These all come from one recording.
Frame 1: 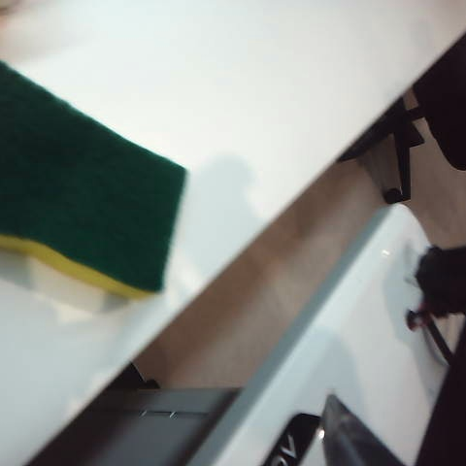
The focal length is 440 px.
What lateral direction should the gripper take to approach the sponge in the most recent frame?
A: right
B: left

B

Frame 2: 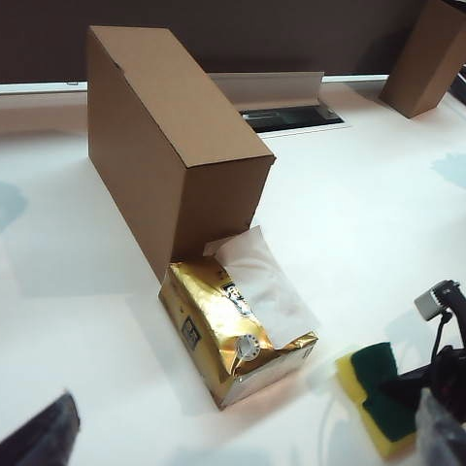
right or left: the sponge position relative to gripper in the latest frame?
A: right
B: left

A

